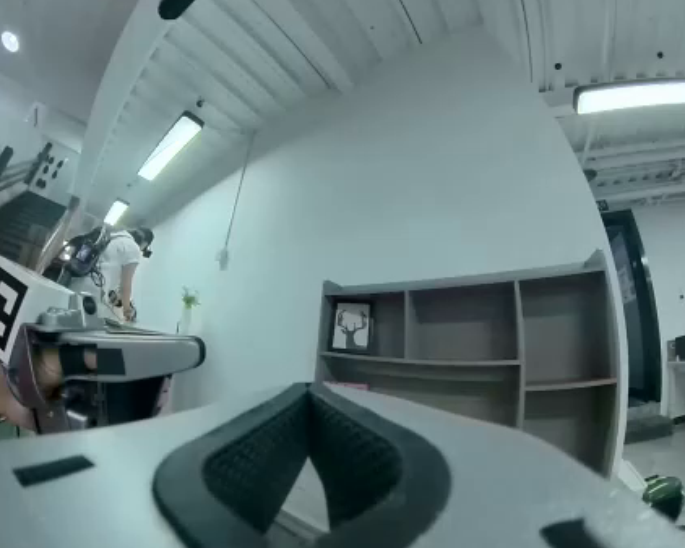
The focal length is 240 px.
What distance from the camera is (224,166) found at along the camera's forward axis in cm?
212.9

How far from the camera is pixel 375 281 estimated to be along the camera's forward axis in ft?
3.223

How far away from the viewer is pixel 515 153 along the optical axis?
80.7cm

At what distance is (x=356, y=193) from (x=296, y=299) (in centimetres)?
59.3

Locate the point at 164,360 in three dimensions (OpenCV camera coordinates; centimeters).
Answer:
(-12.7, 6.5, 14.5)

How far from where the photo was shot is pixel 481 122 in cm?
91.2

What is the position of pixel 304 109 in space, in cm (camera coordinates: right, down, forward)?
(-27.0, -129.8, 168.4)

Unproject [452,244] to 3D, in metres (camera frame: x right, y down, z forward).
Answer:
(0.398, -0.106, 0.864)

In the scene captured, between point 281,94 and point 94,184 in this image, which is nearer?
point 281,94

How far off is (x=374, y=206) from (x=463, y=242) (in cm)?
42.4

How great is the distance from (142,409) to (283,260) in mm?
1168

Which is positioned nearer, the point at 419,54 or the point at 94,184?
the point at 419,54

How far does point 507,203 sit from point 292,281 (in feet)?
3.222

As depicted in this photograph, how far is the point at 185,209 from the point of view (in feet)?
7.769

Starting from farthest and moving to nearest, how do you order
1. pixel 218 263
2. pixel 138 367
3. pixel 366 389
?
pixel 218 263 > pixel 366 389 > pixel 138 367

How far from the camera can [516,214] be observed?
0.764 metres

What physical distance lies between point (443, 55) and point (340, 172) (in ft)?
3.204

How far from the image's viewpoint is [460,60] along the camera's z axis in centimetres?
104.9

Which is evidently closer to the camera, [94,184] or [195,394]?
[195,394]

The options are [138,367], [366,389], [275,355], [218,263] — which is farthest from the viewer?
[218,263]

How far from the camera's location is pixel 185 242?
2.081 meters

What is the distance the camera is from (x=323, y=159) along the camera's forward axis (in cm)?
137.0

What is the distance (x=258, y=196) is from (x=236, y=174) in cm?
57.0
